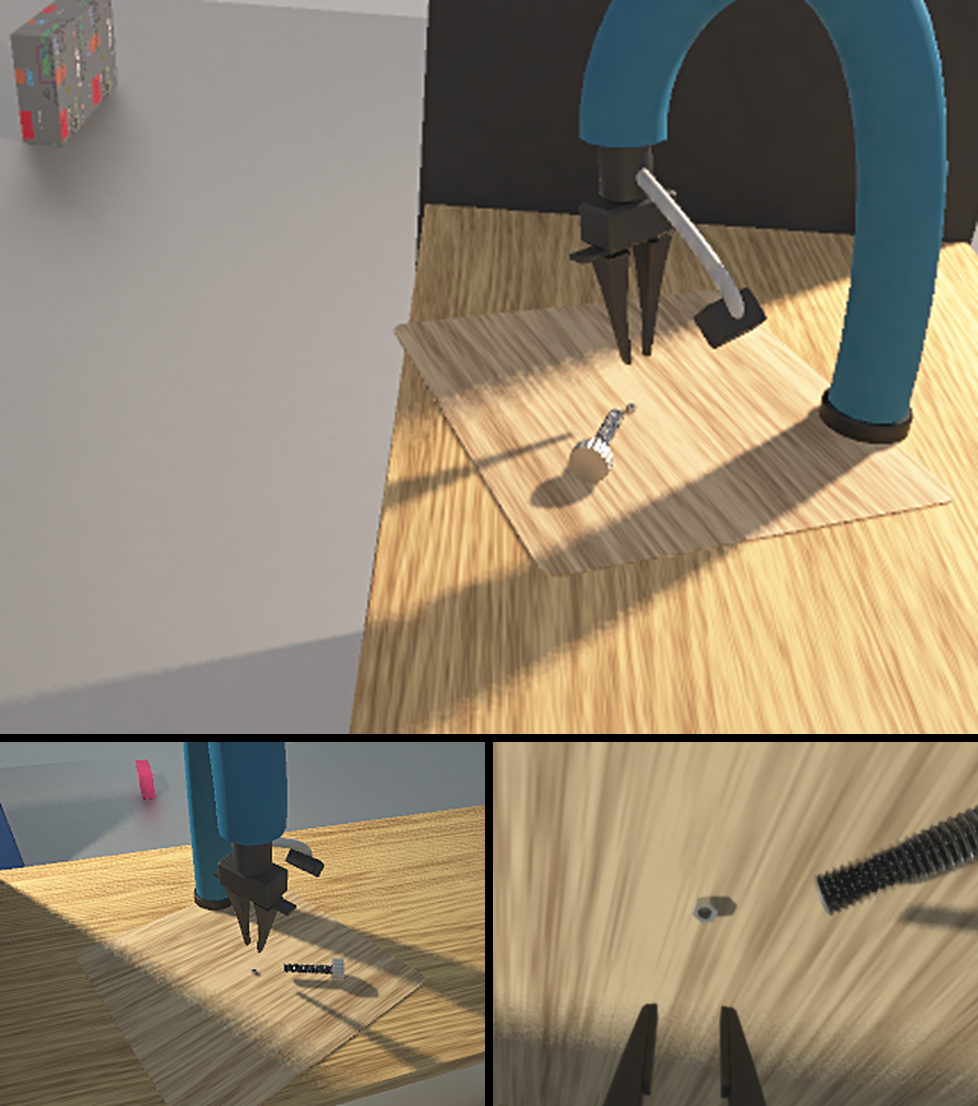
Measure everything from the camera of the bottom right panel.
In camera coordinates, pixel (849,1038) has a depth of 8.9 inches.
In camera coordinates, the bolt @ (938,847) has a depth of 5.3 inches.
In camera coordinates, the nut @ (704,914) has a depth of 7.2 inches.
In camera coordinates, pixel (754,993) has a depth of 8.3 inches.
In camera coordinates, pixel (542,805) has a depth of 6.2 inches.
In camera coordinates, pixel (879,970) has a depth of 7.8 inches.
